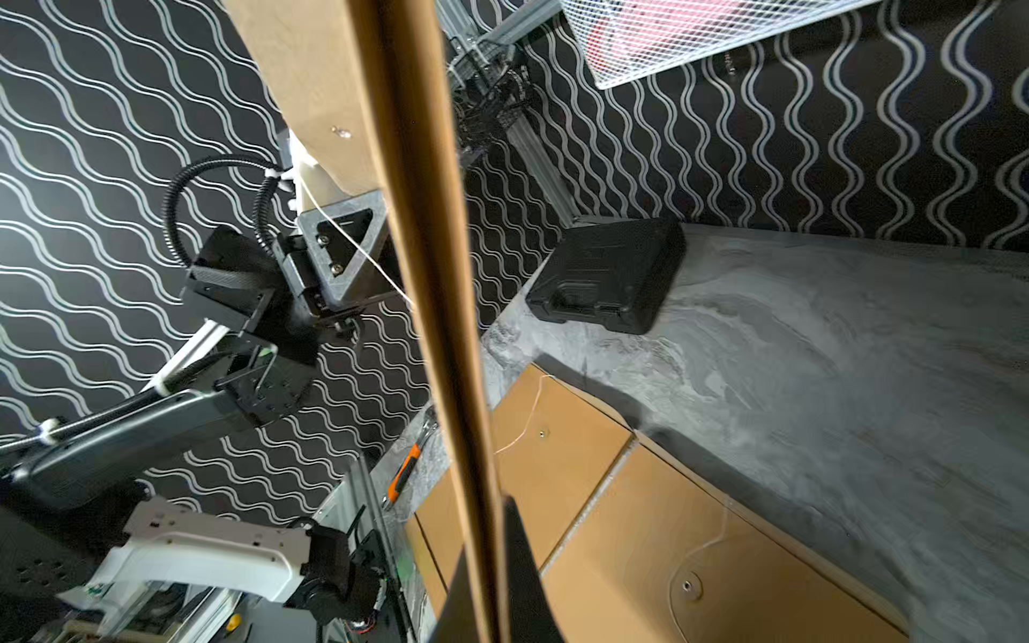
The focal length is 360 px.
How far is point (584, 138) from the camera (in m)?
0.708
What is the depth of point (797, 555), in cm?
31.0
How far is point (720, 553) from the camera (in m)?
0.342
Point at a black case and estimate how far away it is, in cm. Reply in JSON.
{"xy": [609, 271], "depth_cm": 58.9}
